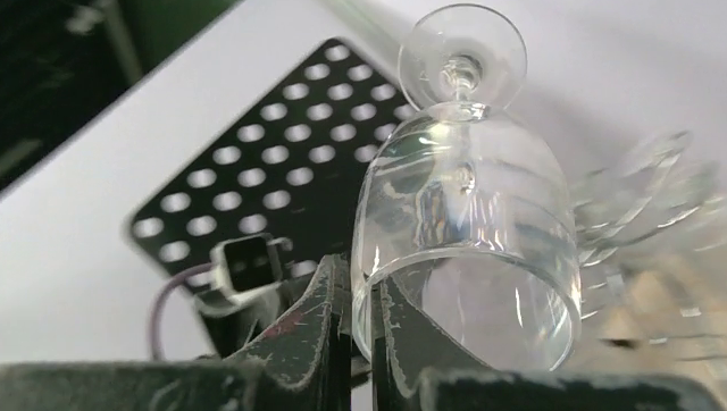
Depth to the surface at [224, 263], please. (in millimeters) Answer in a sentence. The depth is 393 mm.
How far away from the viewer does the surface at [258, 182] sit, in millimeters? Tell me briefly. Looks like 626 mm.
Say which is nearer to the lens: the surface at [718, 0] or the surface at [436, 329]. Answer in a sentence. The surface at [436, 329] is nearer.
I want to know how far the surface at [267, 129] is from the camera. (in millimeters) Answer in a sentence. Its depth is about 647 mm.
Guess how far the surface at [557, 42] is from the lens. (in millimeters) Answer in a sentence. I'd say 730 mm.
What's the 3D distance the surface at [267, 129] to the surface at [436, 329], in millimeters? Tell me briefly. Somewhere around 586 mm.
